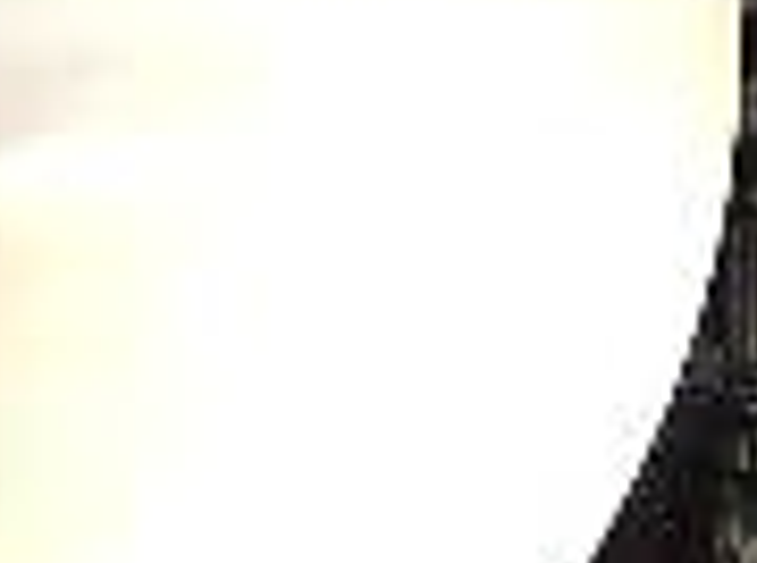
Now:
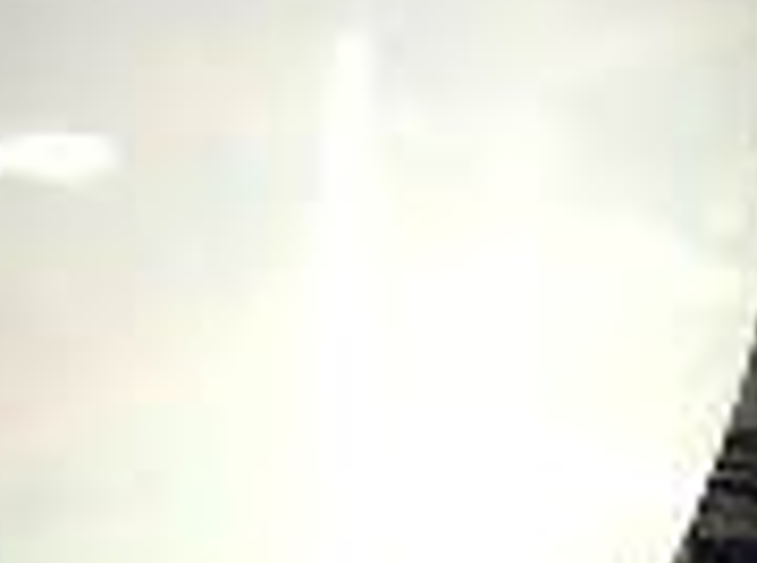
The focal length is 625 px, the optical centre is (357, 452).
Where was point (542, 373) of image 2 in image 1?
[498, 251]
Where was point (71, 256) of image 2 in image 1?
[159, 172]
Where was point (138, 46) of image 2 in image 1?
[186, 47]
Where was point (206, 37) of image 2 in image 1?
[226, 37]
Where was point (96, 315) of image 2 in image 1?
[176, 206]
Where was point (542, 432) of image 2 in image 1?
[505, 297]
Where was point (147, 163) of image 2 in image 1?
[199, 116]
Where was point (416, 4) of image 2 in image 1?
out of view
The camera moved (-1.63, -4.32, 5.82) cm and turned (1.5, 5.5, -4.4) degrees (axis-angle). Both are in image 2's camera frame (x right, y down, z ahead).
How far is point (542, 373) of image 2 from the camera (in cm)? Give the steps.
In image 1: (498, 251)
Lens distortion: too large to triangulate
Depth ≈ 17.2 cm
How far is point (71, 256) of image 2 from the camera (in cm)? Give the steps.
In image 1: (159, 172)
Lens distortion: too large to triangulate
Depth ≈ 8.9 cm
